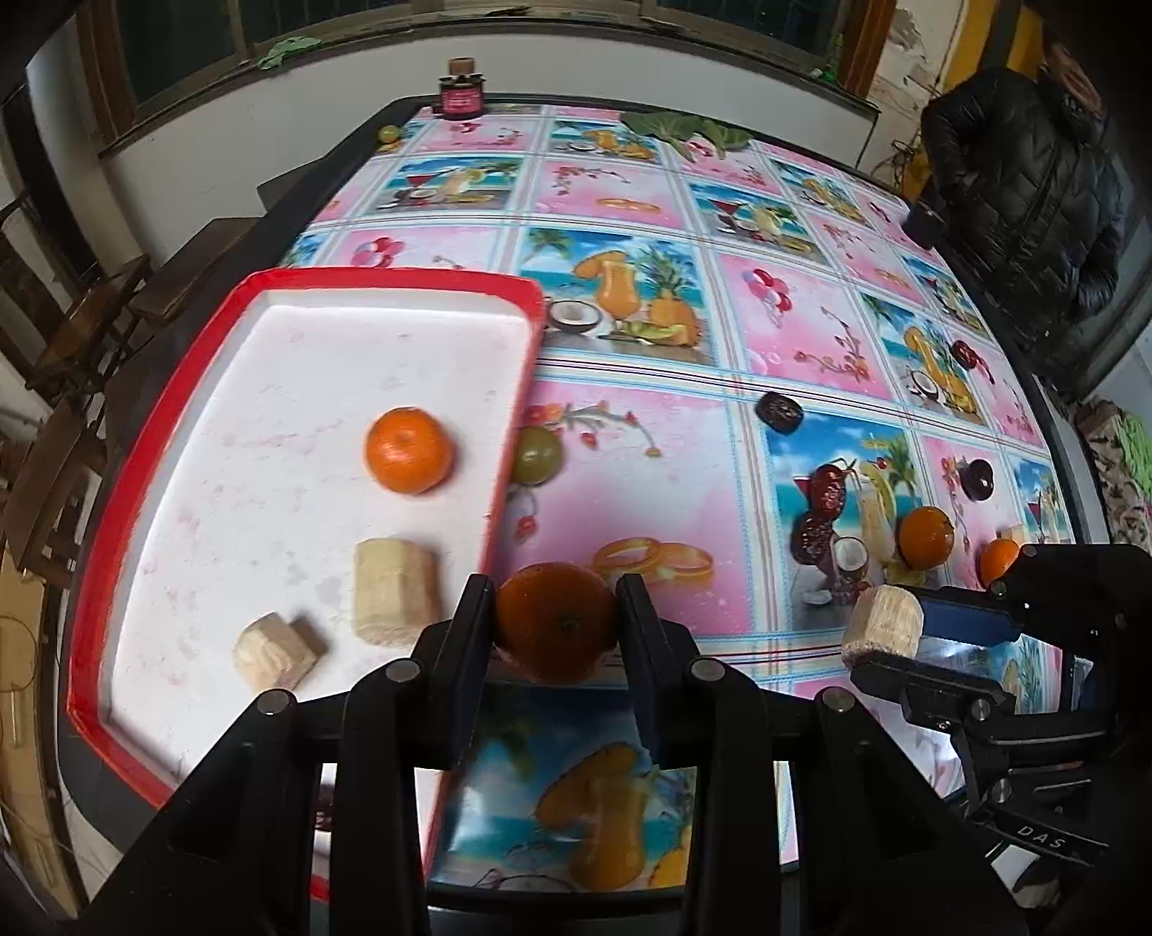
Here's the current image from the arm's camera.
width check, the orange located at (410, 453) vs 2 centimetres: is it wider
Yep

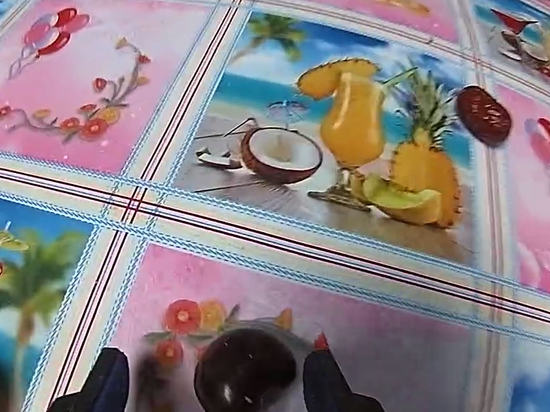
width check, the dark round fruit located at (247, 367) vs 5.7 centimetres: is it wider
Nope

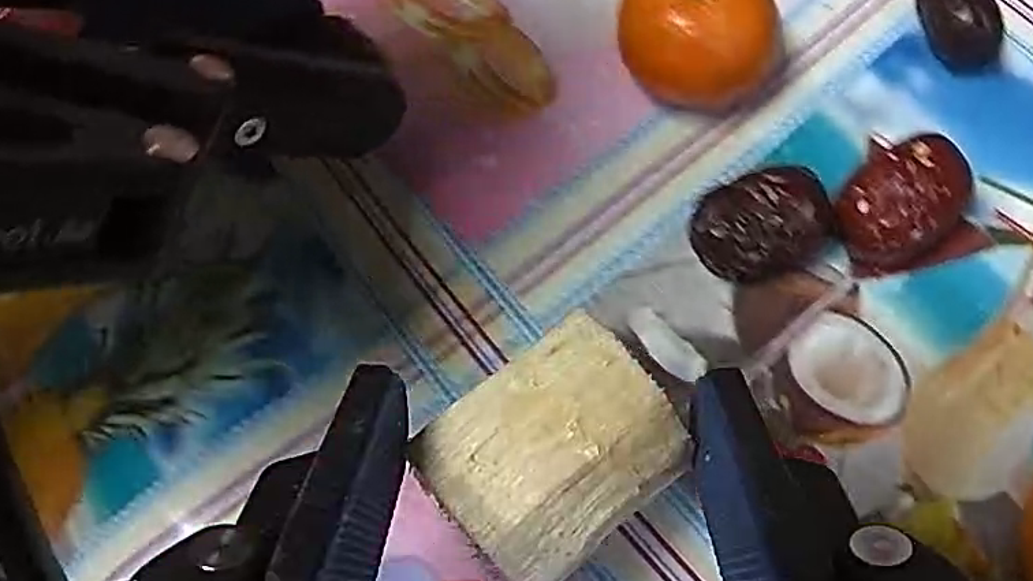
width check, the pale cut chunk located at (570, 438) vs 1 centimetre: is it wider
Yep

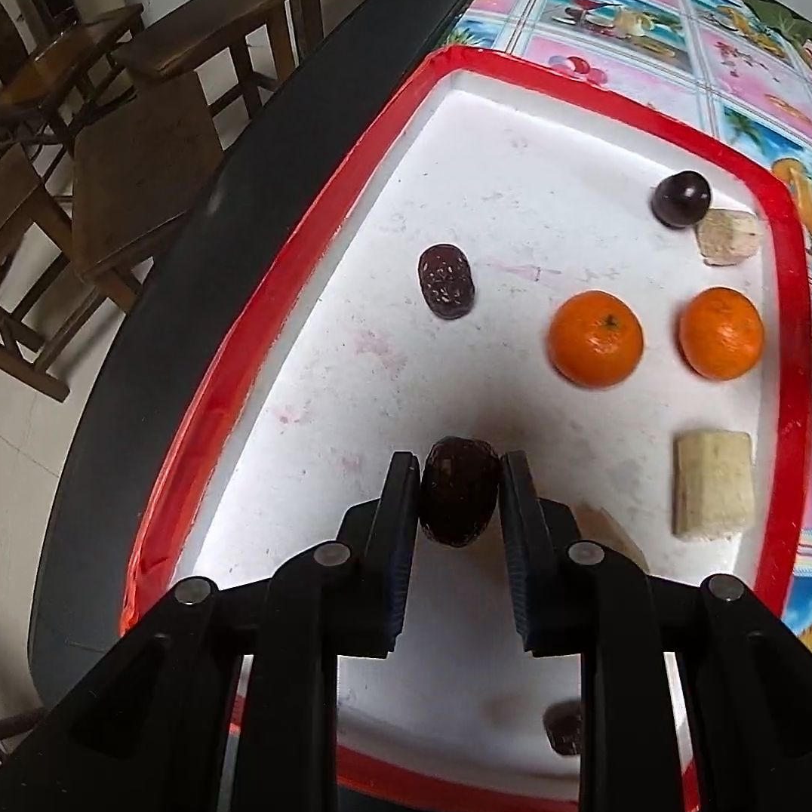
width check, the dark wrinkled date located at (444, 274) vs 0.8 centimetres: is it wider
Yep

